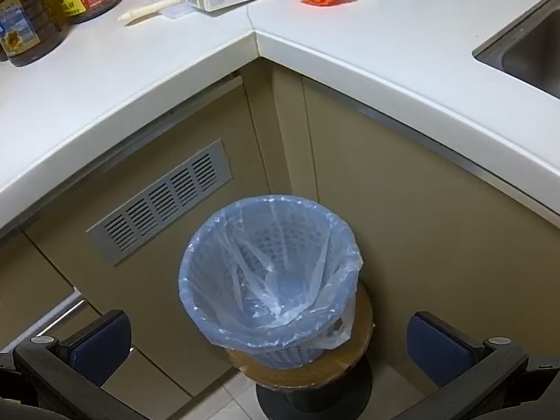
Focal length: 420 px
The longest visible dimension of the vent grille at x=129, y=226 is 22.5 centimetres.
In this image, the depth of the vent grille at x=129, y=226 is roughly 55.4 centimetres.
